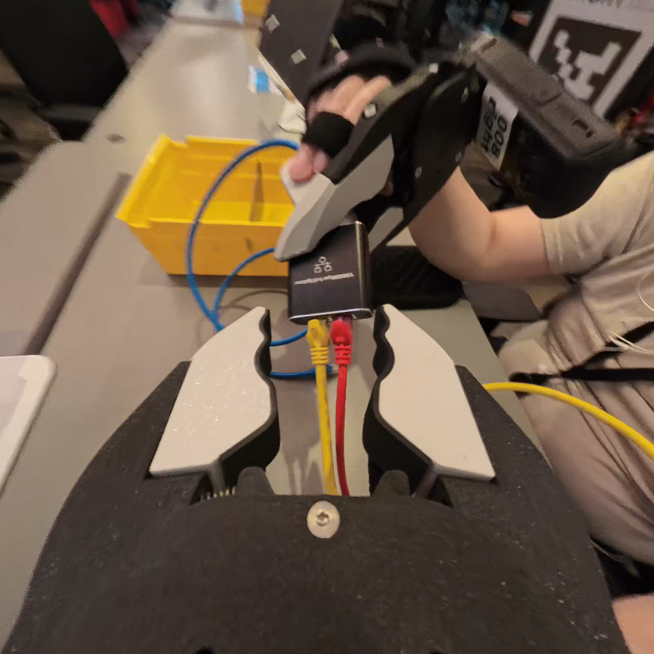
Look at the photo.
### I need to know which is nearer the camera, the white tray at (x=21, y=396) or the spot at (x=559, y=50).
The white tray at (x=21, y=396).

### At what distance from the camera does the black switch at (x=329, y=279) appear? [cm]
16.6 centimetres.

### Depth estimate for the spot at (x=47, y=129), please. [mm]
1908 millimetres.

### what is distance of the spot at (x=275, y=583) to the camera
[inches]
1.6 inches.

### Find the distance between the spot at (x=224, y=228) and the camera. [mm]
337 millimetres.

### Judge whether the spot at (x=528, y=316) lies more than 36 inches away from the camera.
Nope.

